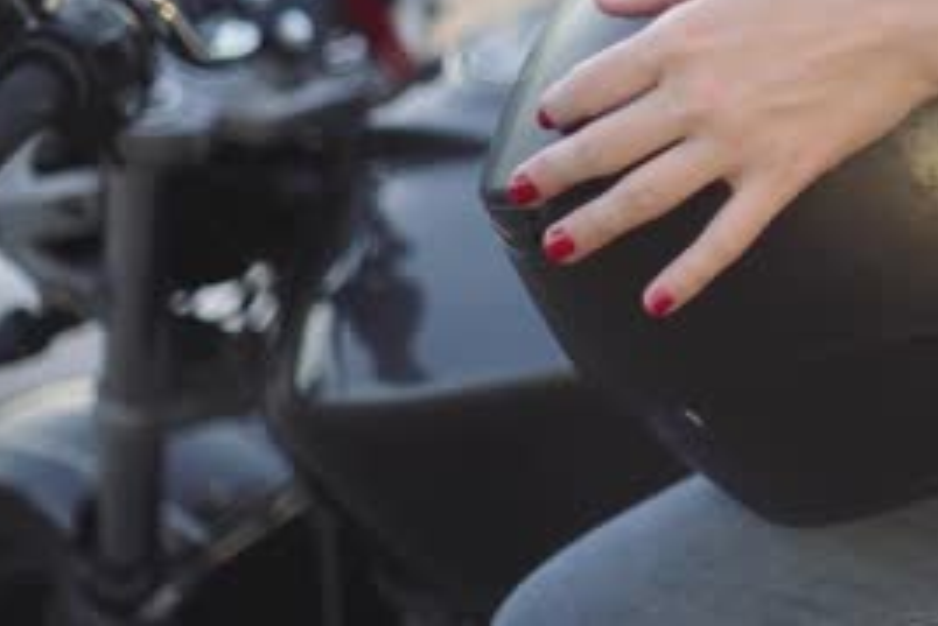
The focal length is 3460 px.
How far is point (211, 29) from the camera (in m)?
1.453
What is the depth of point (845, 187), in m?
1.156
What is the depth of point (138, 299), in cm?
143.5
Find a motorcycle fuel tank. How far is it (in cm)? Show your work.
Location: (449, 361)
Edges: (407, 96), (484, 606)
Size in pixels = sqrt((484 - 407)**2 + (606 - 96)**2) = 516 px
Real size ~ 20.5 cm
Distance = focal length * real size / size in pixels = 3460 * 20.5 / 516 = 137.5 cm
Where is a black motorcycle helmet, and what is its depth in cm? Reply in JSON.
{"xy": [904, 229], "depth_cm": 116.6}
